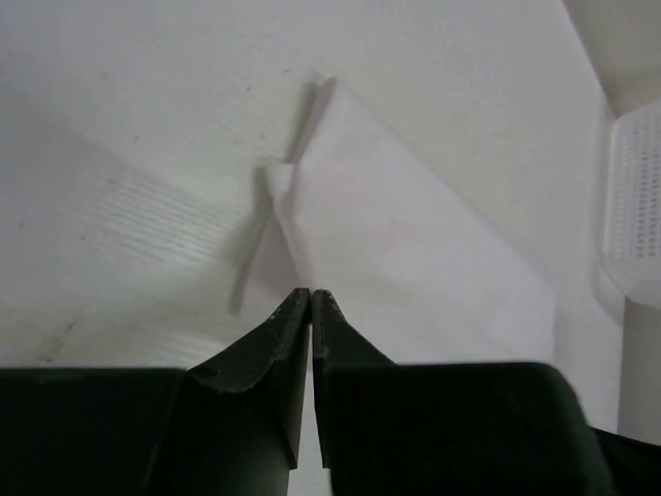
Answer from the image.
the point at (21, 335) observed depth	5.5 inches
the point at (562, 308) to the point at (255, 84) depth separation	11.4 inches
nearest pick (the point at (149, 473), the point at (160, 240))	the point at (149, 473)
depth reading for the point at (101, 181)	6.2 inches
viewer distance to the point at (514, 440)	1.2 inches
